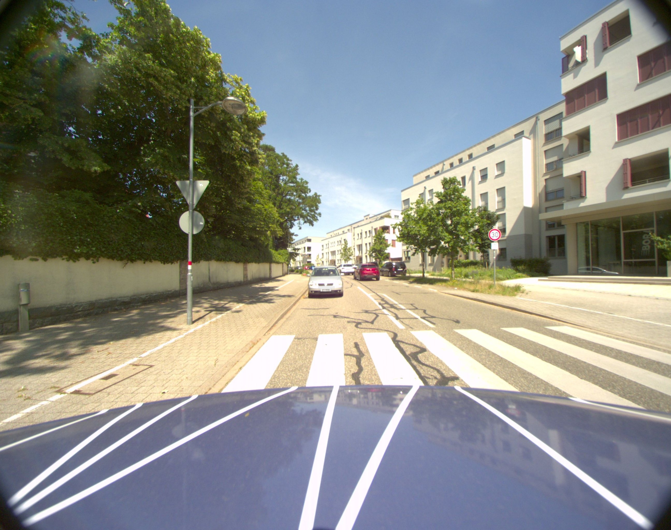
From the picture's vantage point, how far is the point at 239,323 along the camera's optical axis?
6.52 metres

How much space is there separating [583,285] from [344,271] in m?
21.8

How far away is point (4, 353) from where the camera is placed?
4490 mm

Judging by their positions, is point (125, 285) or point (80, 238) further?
point (125, 285)

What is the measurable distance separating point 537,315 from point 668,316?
314 centimetres

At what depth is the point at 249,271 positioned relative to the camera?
1662 centimetres

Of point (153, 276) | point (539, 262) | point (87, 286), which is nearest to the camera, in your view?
point (87, 286)

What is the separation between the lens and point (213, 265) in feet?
40.4

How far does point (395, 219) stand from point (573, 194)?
3506 cm

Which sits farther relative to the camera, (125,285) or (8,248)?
(125,285)

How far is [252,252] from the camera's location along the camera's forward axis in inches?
651

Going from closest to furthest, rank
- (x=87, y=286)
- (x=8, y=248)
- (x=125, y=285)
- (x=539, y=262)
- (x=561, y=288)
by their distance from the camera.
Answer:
(x=8, y=248), (x=87, y=286), (x=125, y=285), (x=561, y=288), (x=539, y=262)

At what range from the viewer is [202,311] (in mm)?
7876

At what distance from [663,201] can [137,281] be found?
23391mm

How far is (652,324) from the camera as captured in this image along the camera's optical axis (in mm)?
5450

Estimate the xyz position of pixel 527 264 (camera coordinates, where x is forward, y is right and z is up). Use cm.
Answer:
(2019, 1633, 31)

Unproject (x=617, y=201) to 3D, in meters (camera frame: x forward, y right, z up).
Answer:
(13.89, 16.55, 3.90)

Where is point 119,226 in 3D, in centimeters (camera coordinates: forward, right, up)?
(722, -667, 127)

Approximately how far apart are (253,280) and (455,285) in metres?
13.5

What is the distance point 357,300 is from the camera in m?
10.6

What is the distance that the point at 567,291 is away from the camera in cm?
1133

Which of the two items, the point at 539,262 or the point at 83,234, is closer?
the point at 83,234

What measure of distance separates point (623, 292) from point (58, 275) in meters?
19.7
